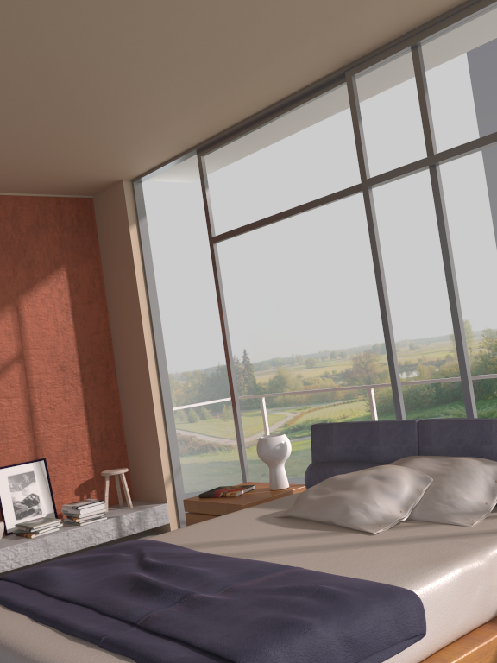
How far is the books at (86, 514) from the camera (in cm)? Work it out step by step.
Edge pixels: (62, 514), (106, 510)
Physical span: about 36.6 cm
Apparent span = sqrt((106 - 62)^2 + (514 - 510)^2) = 44 px
Focal length: about 770 px
Distance from the camera = focal length * physical span / apparent span = 770 * 36.6 / 44 = 640.5 cm
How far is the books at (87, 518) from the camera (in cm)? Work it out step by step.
Edge pixels: (62, 521), (107, 516)
Physical span: about 37.6 cm
Apparent span = sqrt((107 - 62)^2 + (521 - 516)^2) = 45 px
Distance from the camera = focal length * physical span / apparent span = 770 * 37.6 / 45 = 643.4 cm
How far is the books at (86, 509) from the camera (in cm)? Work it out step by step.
Edge pixels: (62, 511), (106, 507)
Physical span: about 37.1 cm
Apparent span = sqrt((106 - 62)^2 + (511 - 507)^2) = 44 px
Distance from the camera = focal length * physical span / apparent span = 770 * 37.1 / 44 = 649.2 cm
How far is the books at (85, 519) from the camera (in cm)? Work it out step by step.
Edge pixels: (62, 521), (107, 517)
Physical span: about 37.7 cm
Apparent span = sqrt((107 - 62)^2 + (521 - 517)^2) = 45 px
Distance from the camera = focal length * physical span / apparent span = 770 * 37.7 / 45 = 645.1 cm
